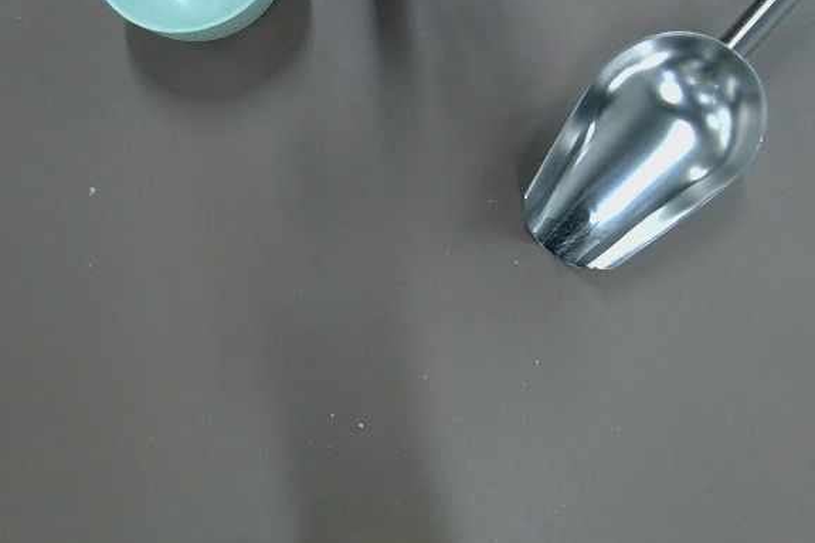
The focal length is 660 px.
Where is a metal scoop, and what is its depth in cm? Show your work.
Position in the image: (645, 152)
Edges: (639, 41), (739, 173)
Apparent span = √((739 − 639)² + (173 − 41)²) = 166 px
Real span ≈ 9.5 cm
Depth = focal length × real span ÷ apparent span = 660 × 9.5 ÷ 166 = 37.8 cm
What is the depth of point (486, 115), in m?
0.428
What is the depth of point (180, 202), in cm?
45.2
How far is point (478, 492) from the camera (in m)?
0.405
